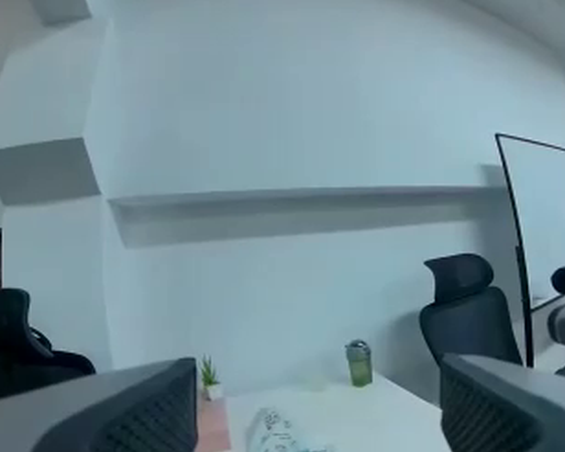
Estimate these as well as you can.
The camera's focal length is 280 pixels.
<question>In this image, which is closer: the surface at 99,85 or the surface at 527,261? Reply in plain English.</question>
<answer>The surface at 99,85, I think.</answer>
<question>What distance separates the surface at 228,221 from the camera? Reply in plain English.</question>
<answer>Close to 108.8 cm.</answer>
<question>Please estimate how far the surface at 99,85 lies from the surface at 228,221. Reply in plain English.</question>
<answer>Close to 66.4 cm.</answer>
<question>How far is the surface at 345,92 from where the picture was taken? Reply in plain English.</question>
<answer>Roughly 111.8 cm.</answer>
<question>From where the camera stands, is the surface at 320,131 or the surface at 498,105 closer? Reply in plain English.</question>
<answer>The surface at 320,131 is closest.</answer>
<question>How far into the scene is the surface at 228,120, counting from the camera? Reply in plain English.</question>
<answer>Maybe 99.5 cm.</answer>
